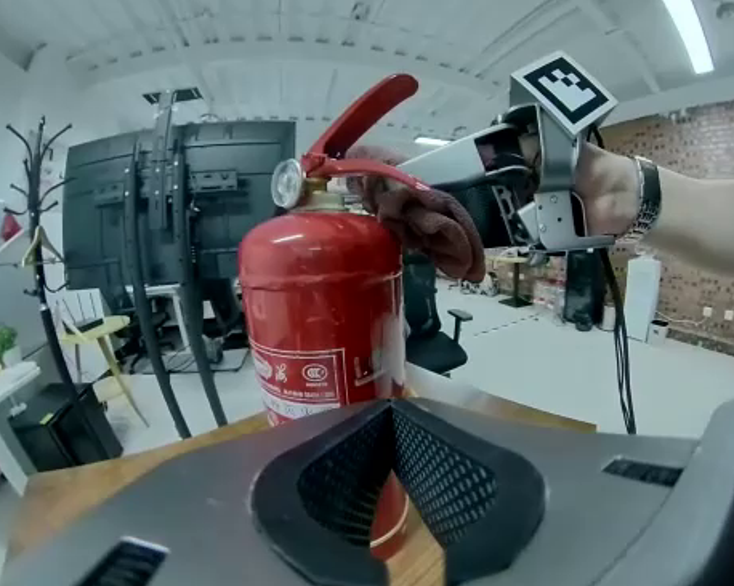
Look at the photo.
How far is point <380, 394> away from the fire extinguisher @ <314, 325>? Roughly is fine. 7 centimeters
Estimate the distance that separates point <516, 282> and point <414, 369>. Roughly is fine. 343 centimeters
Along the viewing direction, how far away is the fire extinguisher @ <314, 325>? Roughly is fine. 14 centimeters
